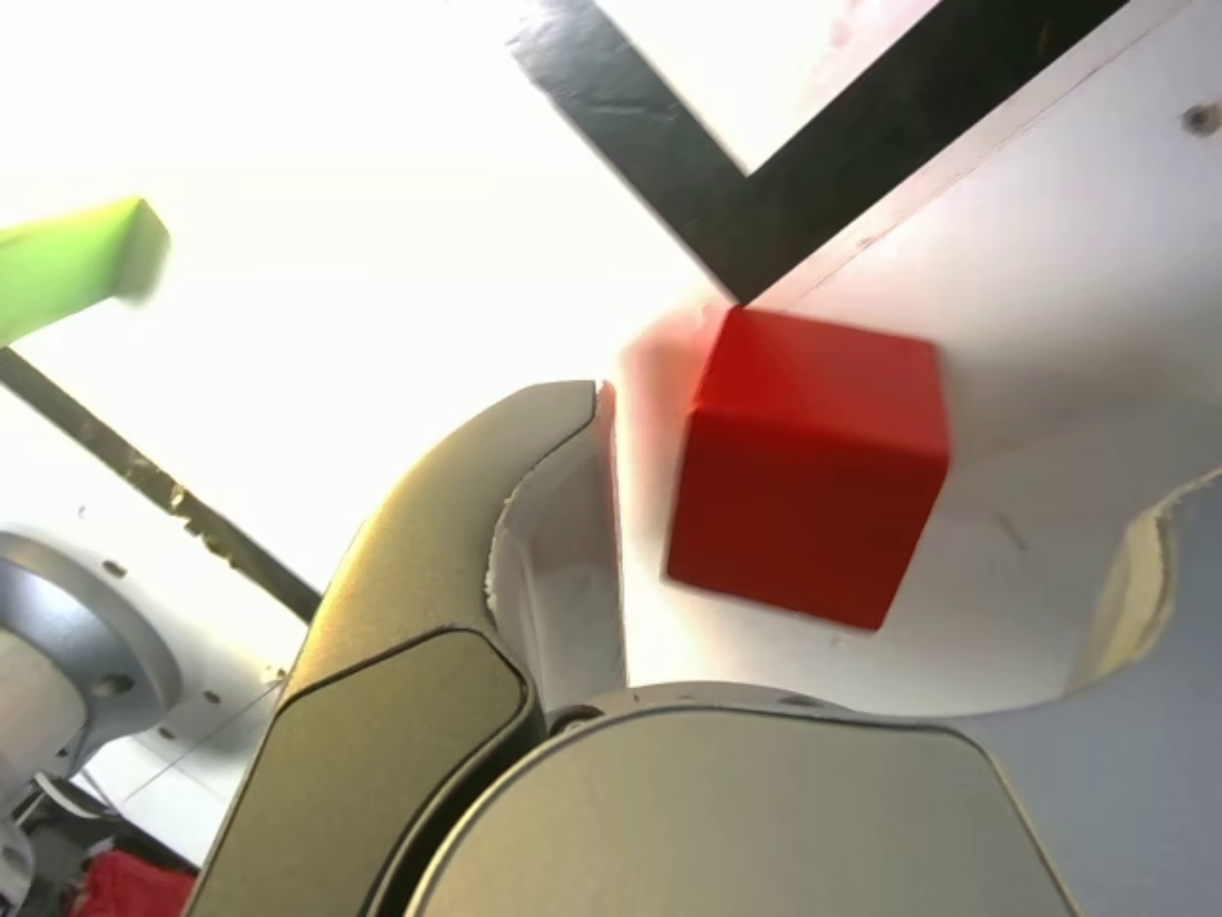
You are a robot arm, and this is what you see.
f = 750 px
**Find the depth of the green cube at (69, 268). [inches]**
About 6.8 inches.

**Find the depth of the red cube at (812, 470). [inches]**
About 4.5 inches.

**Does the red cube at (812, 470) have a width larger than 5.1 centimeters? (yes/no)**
No.

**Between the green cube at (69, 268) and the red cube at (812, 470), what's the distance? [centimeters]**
About 17.4 centimeters.

